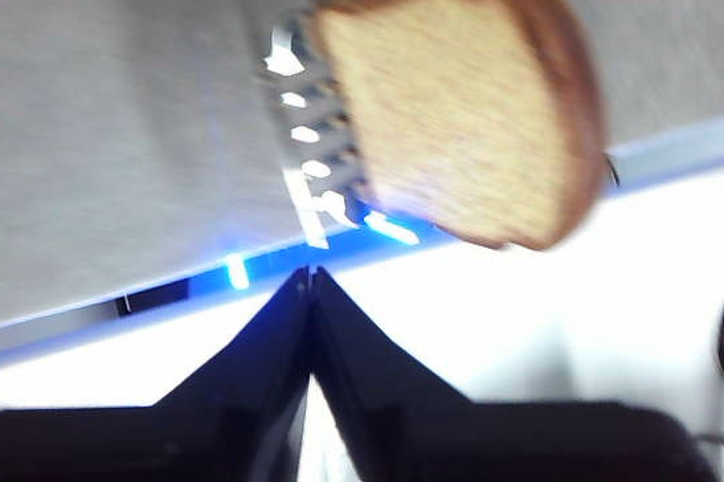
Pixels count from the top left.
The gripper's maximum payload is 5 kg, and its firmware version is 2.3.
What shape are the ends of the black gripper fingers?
pointed, tapering to a tip
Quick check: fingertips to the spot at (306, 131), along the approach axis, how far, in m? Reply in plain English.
The spot at (306, 131): 0.183m.
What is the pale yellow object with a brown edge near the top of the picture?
a slice of bread
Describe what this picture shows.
A blurry view past two dark gripper fingers shows something pale yellow with a brown edge beside a gray piece with a row of openings, with a gray surface, a bright white area and a blue glow around them.
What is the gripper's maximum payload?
5 kg
